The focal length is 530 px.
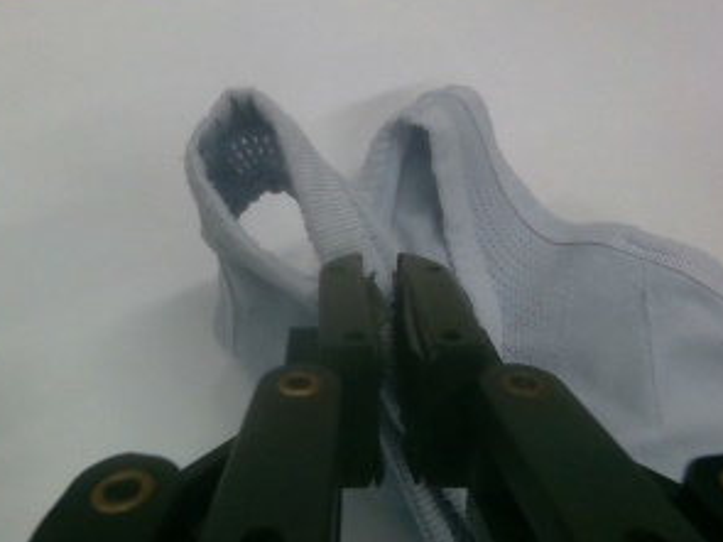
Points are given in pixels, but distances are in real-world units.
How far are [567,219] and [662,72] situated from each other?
133 millimetres

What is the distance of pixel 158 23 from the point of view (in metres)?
0.220

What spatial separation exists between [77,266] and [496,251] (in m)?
0.146

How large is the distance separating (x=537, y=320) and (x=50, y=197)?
0.582 ft

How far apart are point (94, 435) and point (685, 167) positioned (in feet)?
1.011

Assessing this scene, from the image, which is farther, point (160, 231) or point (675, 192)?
point (675, 192)

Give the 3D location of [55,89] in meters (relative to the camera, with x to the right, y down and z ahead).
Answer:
(-0.118, -0.070, 0.196)

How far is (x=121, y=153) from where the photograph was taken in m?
0.197

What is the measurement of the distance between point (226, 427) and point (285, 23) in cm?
17.9

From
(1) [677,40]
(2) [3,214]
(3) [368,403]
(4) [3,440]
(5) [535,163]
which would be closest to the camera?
(3) [368,403]

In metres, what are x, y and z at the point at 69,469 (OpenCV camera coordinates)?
(-0.091, 0.062, 0.160)

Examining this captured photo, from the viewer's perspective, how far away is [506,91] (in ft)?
0.888

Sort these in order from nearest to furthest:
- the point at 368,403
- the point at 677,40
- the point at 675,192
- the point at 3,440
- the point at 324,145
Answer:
the point at 368,403, the point at 3,440, the point at 324,145, the point at 675,192, the point at 677,40

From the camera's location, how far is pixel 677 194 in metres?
0.286

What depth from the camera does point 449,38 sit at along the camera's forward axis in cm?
27.1

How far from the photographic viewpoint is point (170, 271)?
0.621 ft

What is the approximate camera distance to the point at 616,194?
0.272 m

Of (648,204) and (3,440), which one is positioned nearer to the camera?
(3,440)

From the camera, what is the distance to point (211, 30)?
22.7cm

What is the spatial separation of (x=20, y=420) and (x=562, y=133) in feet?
0.865

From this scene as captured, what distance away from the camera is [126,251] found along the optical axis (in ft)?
0.611

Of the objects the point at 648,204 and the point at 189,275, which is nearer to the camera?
the point at 189,275

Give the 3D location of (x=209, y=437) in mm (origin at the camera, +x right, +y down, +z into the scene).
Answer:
(-51, 56, 176)
